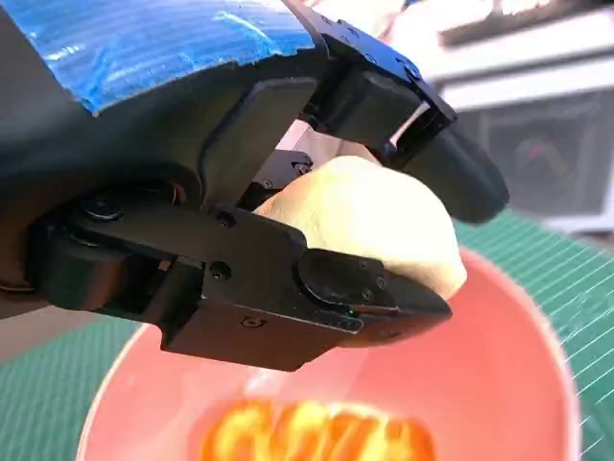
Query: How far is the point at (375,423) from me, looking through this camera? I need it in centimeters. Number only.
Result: 17.8
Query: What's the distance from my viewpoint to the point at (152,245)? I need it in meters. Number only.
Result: 0.061
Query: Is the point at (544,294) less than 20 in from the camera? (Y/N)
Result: Y.
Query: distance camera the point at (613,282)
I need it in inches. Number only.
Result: 11.0
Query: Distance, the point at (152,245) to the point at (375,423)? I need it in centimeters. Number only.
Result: 15.7
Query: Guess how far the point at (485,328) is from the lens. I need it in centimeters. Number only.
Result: 19.0
